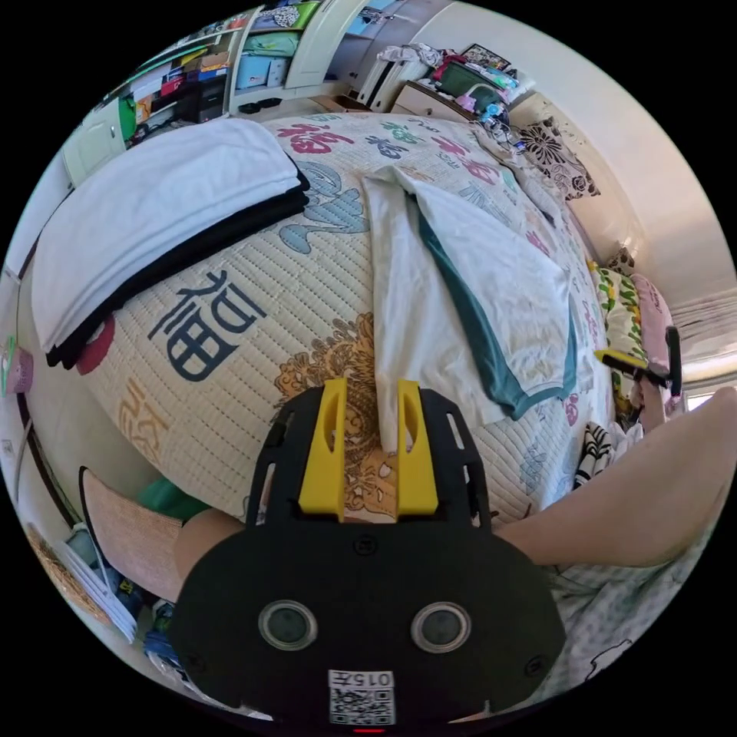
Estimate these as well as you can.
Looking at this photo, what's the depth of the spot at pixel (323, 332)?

I'd estimate 0.18 m.

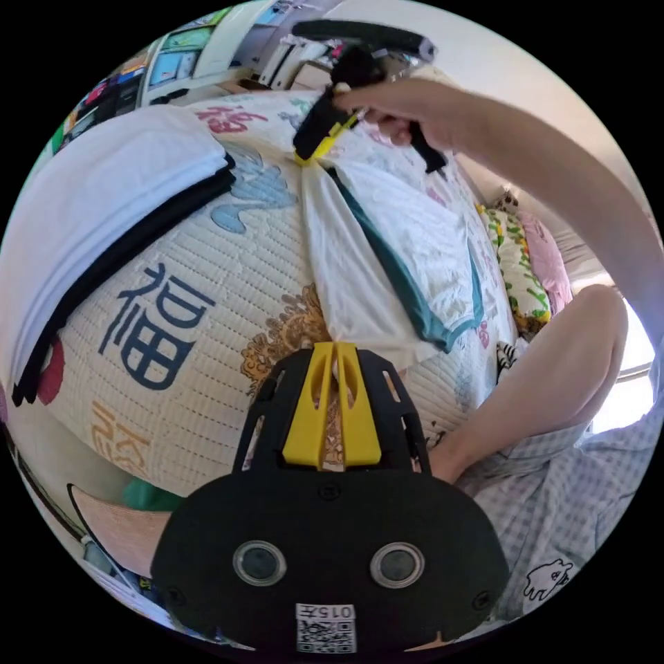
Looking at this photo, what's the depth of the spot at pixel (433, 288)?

I'd estimate 0.28 m.

